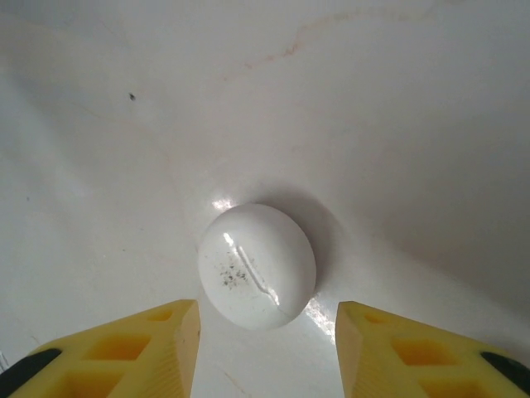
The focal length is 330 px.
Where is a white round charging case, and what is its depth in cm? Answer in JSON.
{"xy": [257, 264], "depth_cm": 11.5}
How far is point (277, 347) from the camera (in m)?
0.14
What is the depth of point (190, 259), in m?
0.16
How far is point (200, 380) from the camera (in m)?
0.17
